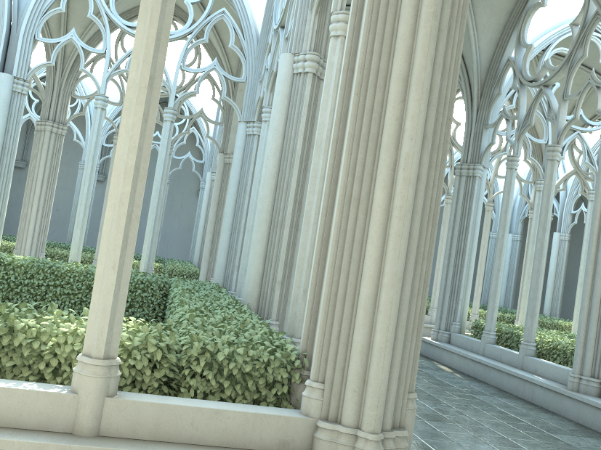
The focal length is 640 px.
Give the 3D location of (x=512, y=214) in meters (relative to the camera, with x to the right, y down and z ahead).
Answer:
(9.28, -0.46, 28.24)

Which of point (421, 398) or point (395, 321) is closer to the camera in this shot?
point (395, 321)

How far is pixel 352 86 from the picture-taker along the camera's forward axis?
4566mm

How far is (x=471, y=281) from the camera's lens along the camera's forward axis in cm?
1338

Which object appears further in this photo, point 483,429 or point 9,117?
point 9,117

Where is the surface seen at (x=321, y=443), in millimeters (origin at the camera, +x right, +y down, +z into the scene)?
(129, 1338, 3928)

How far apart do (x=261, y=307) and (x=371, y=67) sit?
4230mm

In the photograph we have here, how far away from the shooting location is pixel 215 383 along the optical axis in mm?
4273

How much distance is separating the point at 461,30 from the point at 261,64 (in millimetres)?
8370

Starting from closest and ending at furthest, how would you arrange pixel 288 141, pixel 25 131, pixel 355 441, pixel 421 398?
pixel 355 441, pixel 288 141, pixel 421 398, pixel 25 131

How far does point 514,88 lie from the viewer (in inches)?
486

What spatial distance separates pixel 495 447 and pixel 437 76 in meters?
4.07

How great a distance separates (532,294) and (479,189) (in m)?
3.45

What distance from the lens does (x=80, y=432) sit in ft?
12.1

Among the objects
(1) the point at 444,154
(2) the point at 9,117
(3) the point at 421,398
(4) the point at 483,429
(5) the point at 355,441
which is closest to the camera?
(5) the point at 355,441

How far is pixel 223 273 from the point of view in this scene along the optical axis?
40.4ft

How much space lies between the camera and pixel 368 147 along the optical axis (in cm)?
410

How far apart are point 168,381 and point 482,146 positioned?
33.6 feet

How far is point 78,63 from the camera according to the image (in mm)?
16360

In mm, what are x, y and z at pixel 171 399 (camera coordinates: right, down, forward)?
(-791, 1075, 3953)

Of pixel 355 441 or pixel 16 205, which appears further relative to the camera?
pixel 16 205

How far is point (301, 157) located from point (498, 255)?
18.2 ft

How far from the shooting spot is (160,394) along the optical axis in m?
4.28
